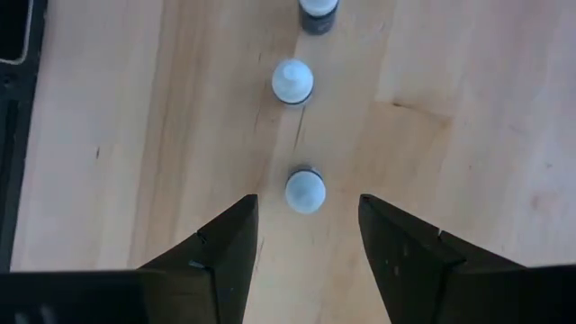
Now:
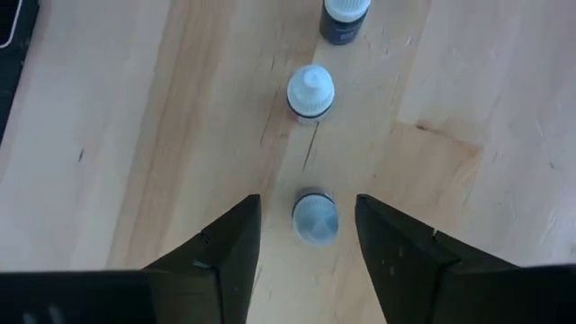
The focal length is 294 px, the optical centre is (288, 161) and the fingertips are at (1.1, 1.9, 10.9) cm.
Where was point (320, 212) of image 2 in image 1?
[309, 185]
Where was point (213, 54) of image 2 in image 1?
[205, 52]
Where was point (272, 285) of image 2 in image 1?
[272, 252]
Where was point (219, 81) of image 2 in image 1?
[212, 76]
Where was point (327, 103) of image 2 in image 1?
[307, 91]
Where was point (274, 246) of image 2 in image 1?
[271, 218]
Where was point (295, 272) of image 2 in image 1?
[293, 239]
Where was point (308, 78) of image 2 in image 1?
[288, 73]
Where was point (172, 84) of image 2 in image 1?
[171, 82]
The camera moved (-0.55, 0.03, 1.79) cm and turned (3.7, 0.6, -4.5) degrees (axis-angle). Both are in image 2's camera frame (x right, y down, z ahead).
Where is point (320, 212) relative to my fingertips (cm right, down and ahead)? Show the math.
Match in image 1: (309, 185)
Lens distortion: small
Without the rotation = (309, 185) rotated by (-3.7, -0.6, 4.5) degrees = (303, 206)
Shift in x = 303 - 320 = -17 px
Pixels from centre = 303 - 288 = 15 px
Depth = (focal length * move right - pixels from centre * move ahead) / shift = (294 * (-0.55) - 15 * 1.79) / (-17) = (-161.7 - 26.85) / (-17) = -188.55 / (-17) = 11.1 cm
Right of the camera = (x - centre x) * depth / focal length = (320 - 288) * 11.1 / 294 = 1.2 cm
Down from the camera = (y - centre y) * depth / focal length = (212 - 161) * 11.1 / 294 = 1.9 cm
Offset = (right, down, depth) - fingertips = (1.2, 1.9, 11.1) - (1.1, 1.9, 10.9) = (0.1, 0.0, 0.2) cm
Between the fingers? yes
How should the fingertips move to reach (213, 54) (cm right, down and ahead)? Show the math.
Match in image 1: (205, 52)
Lens distortion: small
Without the rotation = (205, 52) rotated by (-3.7, -0.6, 4.5) degrees = (211, 67)
Shift in y = 67 - 54 = 13 px
Pixels from centre = 67 - 161 = -94 px
Depth = (focal length * move down - pixels from centre * move ahead) / shift = (294 * 0.03 - (-94) * 1.79) / 13 = (8.82 - (-168.26)) / 13 = 177.08 / 13 = 13.6 cm
Right of the camera = (x - centre x) * depth / focal length = (213 - 288) * 13.6 / 294 = -3.5 cm
Down from the camera = (y - centre y) * depth / focal length = (54 - 161) * 13.6 / 294 = -4.9 cm
Offset = (right, down, depth) - fingertips = (-3.5, -4.9, 13.6) - (1.1, 1.9, 10.9) = (-4.6, -6.8, 2.7) cm
Between the fingers? no
